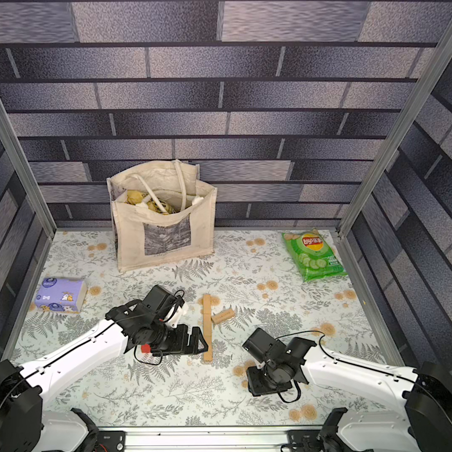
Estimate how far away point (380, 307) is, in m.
1.058
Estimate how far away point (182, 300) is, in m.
0.795
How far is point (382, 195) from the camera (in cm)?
103.8
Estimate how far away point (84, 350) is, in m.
0.508
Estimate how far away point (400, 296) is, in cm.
95.2
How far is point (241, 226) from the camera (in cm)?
127.8
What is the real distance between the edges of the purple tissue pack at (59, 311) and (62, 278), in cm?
10.7
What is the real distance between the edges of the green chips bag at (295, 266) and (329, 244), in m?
0.151
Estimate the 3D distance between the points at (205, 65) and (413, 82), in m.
0.582
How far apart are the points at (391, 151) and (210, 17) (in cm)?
69.3
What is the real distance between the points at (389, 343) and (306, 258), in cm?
37.0
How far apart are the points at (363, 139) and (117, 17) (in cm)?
80.7
